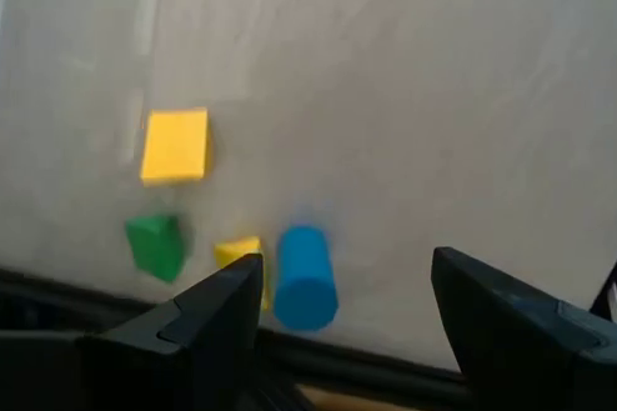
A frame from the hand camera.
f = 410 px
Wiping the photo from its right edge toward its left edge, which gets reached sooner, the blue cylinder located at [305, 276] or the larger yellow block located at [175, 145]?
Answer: The blue cylinder.
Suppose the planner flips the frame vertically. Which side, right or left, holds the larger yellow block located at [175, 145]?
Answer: Left.
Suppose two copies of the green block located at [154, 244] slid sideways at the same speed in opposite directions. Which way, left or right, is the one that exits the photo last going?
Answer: Right.
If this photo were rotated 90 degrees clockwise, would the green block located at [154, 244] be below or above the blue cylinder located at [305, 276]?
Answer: Above.
